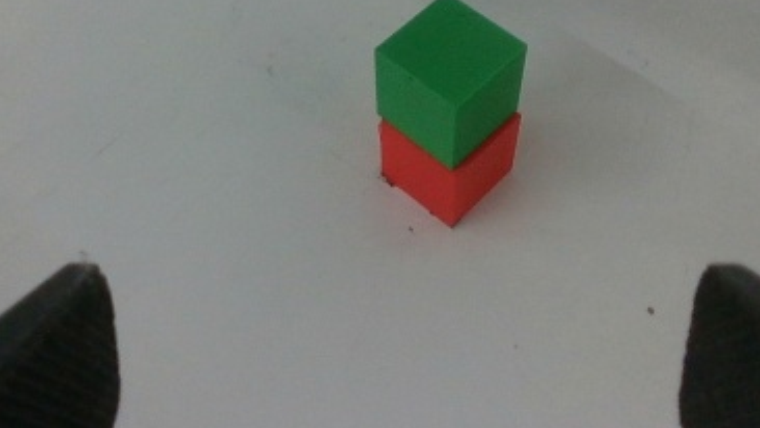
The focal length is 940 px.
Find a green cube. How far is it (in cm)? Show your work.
Position in the image: (447, 59)
Edge pixels: (397, 128), (498, 27)
Apparent size = √((498 − 397)² + (128 − 27)²) = 143 px
Real size ≈ 6.8 cm
Distance = focal length × real size ÷ apparent size = 940 × 6.8 ÷ 143 = 44.7 cm
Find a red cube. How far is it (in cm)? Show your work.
Position in the image: (447, 190)
Edge pixels: (382, 175), (511, 167)
Apparent size = √((511 − 382)² + (175 − 167)²) = 129 px
Real size ≈ 6.7 cm
Distance = focal length × real size ÷ apparent size = 940 × 6.7 ÷ 129 = 48.8 cm
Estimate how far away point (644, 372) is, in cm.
43.5
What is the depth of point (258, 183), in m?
0.502
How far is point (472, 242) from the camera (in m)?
0.477
